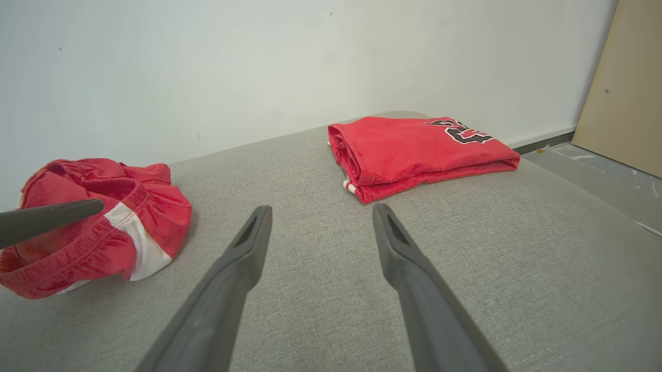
camera to point [455, 90] distance pls
(Unit: cm) Leave out the unit.
Answer:
73.1
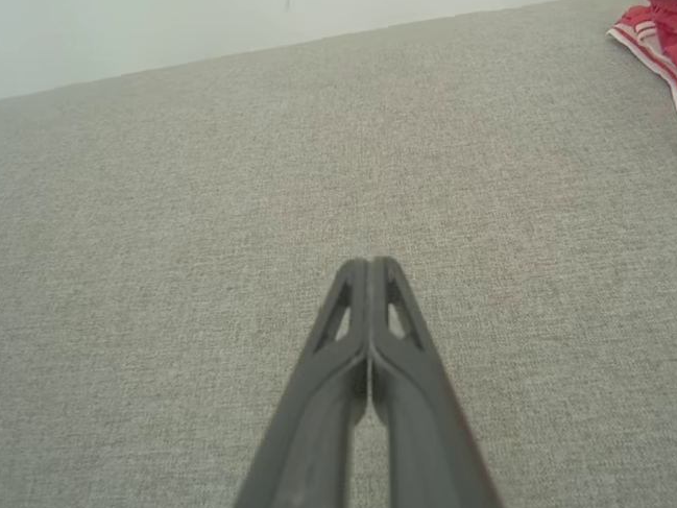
camera to point [636, 28] distance pls
(Unit: cm) Leave out the unit.
Answer:
28.3
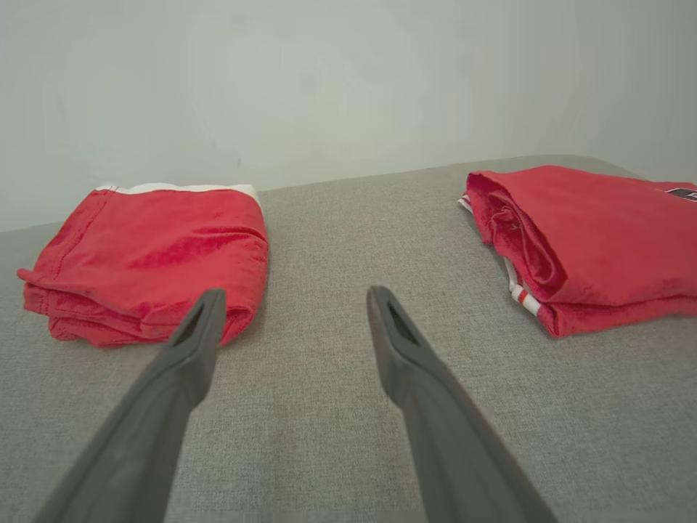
camera to point [463, 160] distance pls
(Unit: cm) Leave out the unit.
Answer:
64.1
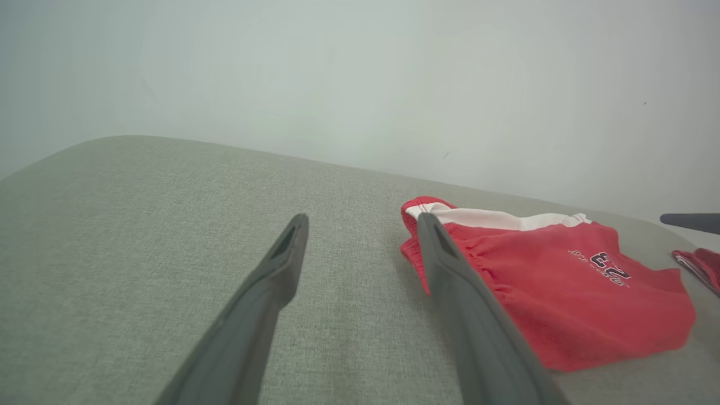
camera to point [334, 246] distance pls
(Unit: cm) Leave out the unit.
Answer:
24.3
